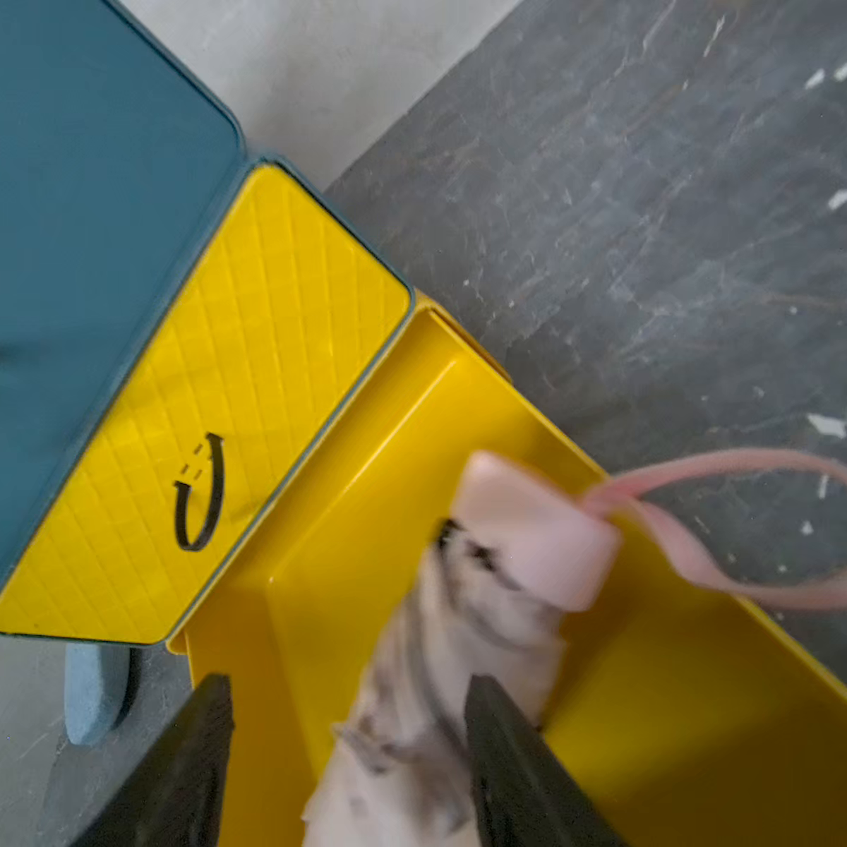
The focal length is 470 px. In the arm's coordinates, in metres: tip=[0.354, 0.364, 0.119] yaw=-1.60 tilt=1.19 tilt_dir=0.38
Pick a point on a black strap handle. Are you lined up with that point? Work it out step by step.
Black strap handle: at (197, 545)
Spot straight below the gripper: (587, 719)
Gap right in the picture ≈ -0.086 m
Gap up in the picture ≈ 0.048 m
Picture right, in the arm's axes = (cos(yaw), sin(yaw)) = (cos(-1.60), sin(-1.60)) = (-0.029, -1.000)
Picture up, in the arm's axes = (-sin(yaw), cos(yaw)) = (1.000, -0.029)
Move = gap right × picture right + gap up × picture up = -0.086 × (-0.029, -1.000) + 0.048 × (1.000, -0.029) = (0.050, 0.085) m
Goal = tip + move = (0.354, 0.364) + (0.050, 0.085) = (0.404, 0.449) m
Length of the move = √(0.050² + 0.085²) = 0.099 m
Lined up (within 0.02 m)? 0.099 ≥ 0.02, so no
